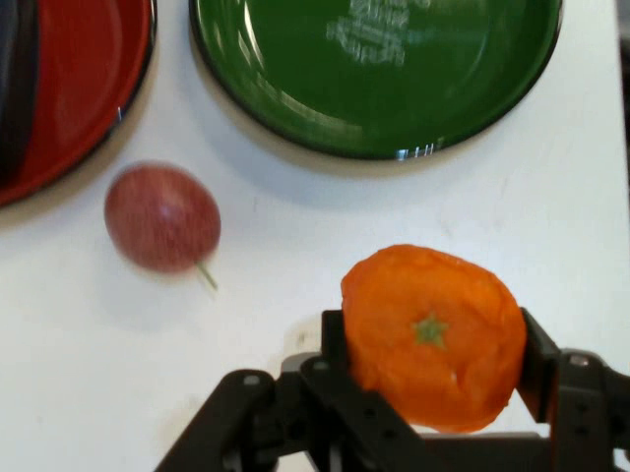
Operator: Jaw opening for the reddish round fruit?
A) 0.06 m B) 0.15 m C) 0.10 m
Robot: A
